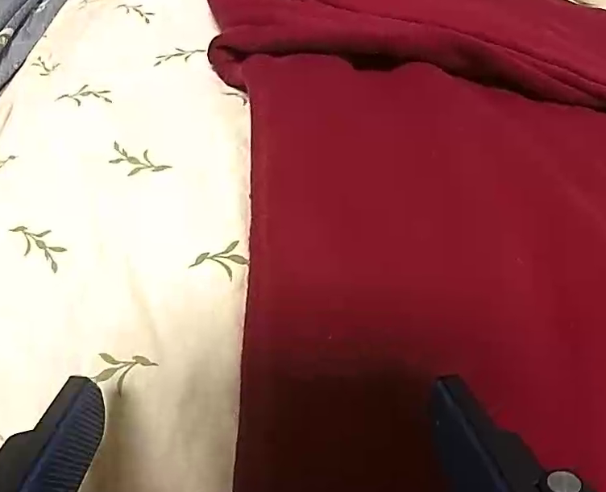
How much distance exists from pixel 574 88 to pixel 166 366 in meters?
0.23

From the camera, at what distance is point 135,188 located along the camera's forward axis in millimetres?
160

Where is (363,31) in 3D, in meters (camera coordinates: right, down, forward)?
(0.026, -0.090, 0.196)

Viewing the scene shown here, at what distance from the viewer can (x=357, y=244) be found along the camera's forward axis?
14.7 centimetres

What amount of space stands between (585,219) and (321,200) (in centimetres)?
10.1

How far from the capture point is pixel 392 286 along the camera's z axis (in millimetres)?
139

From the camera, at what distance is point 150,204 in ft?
0.51

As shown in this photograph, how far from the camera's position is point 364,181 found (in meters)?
0.16

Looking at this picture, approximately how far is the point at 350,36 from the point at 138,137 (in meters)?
0.10

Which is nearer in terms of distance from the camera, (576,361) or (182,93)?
(576,361)

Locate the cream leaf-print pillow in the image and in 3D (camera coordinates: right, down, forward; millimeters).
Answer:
(93, 222), at (-68, -8, 151)

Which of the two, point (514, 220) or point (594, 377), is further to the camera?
point (514, 220)

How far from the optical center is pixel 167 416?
0.12 m

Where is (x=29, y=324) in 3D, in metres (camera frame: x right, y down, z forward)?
(-0.080, 0.023, 0.129)

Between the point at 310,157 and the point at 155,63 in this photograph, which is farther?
the point at 155,63

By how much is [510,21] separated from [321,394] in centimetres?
22.9

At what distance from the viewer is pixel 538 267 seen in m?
0.15

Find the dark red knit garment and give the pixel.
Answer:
[514,238]

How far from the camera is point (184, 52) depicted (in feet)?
0.70
